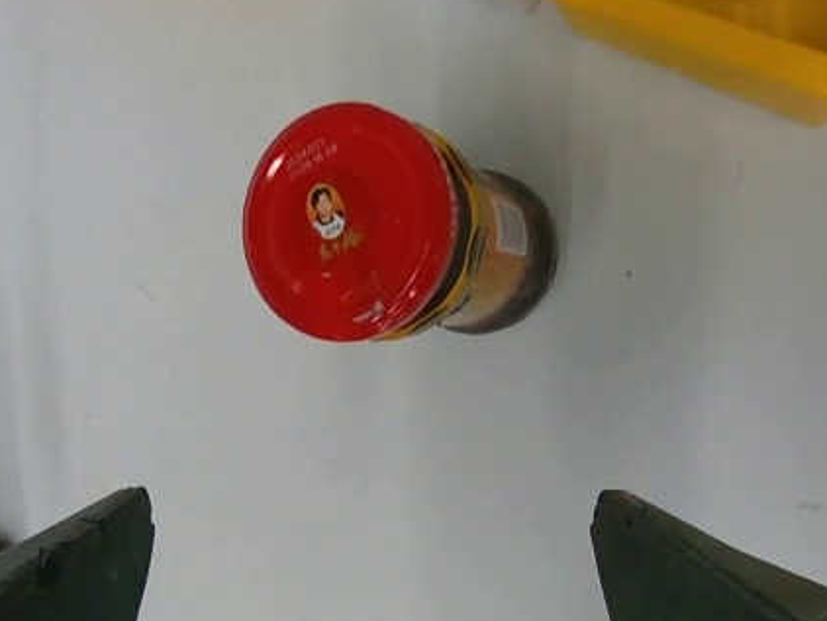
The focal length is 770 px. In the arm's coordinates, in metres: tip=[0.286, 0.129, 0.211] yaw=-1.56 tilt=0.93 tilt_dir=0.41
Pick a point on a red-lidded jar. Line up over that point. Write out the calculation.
Red-lidded jar: pixel (379, 236)
Spot straight below the gripper: (590, 431)
Offset right in the picture ≈ -0.026 m
Offset up in the picture ≈ 0.062 m
Picture right, in the arm's axes = (cos(yaw), sin(yaw)) = (cos(-1.56), sin(-1.56)) = (0.011, -1.000)
Picture up, in the arm's axes = (-sin(yaw), cos(yaw)) = (1.000, 0.011)
Move = offset right × picture right + offset up × picture up = -0.026 × (0.011, -1.000) + 0.062 × (1.000, 0.011) = (0.062, 0.027) m
New position = tip + move = (0.286, 0.129) + (0.062, 0.027) = (0.348, 0.156) m
Length of the move = √(0.062² + 0.027²) = 0.068 m
Already lined up (within 0.02 m)? 0.068 ≥ 0.02, so no
